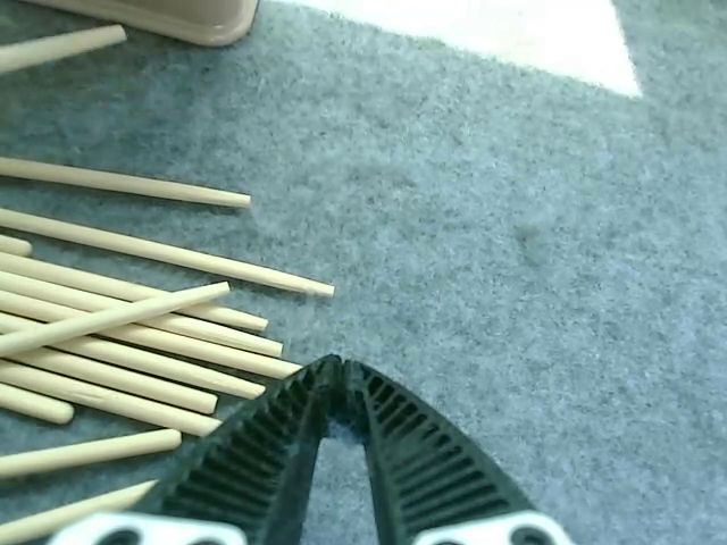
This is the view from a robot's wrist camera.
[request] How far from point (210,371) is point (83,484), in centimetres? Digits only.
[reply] 4.3
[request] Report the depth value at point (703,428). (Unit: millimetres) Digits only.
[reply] 191
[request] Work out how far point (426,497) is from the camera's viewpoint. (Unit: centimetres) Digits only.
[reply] 8.5
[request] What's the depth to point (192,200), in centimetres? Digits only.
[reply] 17.5
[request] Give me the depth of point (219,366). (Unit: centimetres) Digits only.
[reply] 15.9
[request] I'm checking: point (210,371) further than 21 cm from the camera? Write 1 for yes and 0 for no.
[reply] 0
